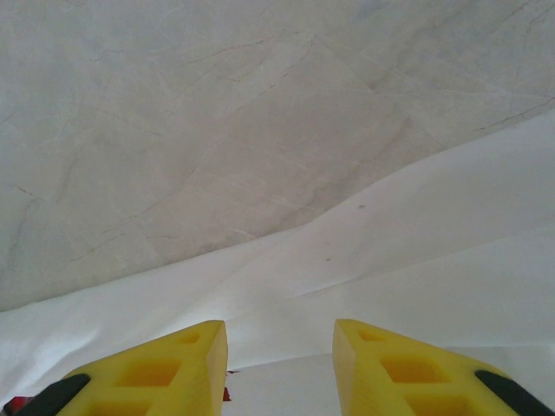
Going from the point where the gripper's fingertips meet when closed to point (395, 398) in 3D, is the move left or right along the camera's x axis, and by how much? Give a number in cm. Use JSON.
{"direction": "right", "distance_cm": 1.8}

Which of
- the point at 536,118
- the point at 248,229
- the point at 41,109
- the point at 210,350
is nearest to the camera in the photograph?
the point at 210,350

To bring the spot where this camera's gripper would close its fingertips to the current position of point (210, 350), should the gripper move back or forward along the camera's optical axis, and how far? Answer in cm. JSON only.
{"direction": "back", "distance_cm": 1.8}

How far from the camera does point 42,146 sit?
0.819 ft

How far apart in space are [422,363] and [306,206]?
0.341 feet

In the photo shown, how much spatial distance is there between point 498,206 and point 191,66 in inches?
6.55

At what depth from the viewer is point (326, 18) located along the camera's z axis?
0.157m

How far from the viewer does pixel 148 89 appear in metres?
0.204

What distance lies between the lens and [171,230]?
20.3 cm

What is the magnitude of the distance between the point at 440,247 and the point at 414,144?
0.045 m

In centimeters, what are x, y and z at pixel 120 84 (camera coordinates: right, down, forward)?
(-9.6, -7.9, 21.3)

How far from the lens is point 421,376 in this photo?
0.230 ft

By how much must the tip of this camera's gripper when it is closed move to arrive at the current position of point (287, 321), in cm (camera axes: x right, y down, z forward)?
(0.6, 2.3, 8.1)

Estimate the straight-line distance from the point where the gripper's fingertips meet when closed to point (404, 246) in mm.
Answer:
81

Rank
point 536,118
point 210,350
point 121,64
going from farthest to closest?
point 121,64 > point 536,118 > point 210,350

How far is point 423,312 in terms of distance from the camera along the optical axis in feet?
0.482

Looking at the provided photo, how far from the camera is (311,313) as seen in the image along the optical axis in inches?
6.63

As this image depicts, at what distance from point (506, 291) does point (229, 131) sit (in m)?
0.146

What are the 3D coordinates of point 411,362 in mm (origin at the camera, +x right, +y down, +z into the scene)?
(29, 32, 70)

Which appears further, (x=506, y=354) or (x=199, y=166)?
(x=199, y=166)

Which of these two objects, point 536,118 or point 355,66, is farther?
point 355,66

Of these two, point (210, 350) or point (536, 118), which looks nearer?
point (210, 350)

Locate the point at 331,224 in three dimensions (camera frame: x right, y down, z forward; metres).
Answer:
(0.028, 0.007, 0.162)

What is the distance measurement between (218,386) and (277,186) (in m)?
0.106

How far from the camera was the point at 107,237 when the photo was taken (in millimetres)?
227

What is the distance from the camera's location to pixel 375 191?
0.153 m

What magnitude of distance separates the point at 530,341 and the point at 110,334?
0.235 metres
